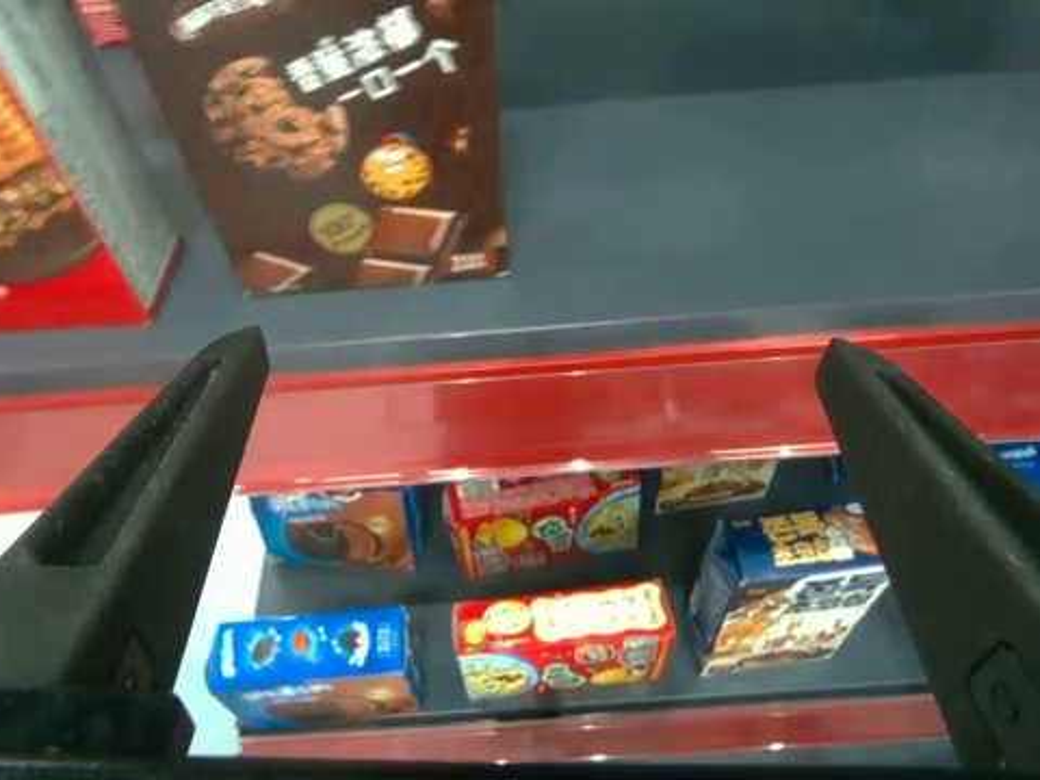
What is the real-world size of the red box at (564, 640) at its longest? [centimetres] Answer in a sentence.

The estimated length of the red box at (564, 640) is 13.8 centimetres.

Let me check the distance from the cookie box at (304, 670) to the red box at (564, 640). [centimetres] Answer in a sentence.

Going straight from the cookie box at (304, 670) to the red box at (564, 640) covers 16.2 centimetres.

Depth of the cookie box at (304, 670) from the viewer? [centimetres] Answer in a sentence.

The estimated depth of the cookie box at (304, 670) from the camera is 43.6 centimetres.

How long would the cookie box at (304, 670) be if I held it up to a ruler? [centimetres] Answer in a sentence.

The estimate for the length of the cookie box at (304, 670) is 12.8 centimetres.

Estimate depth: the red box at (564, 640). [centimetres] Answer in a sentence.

The red box at (564, 640) has a depth from the camera of 44.3 centimetres.

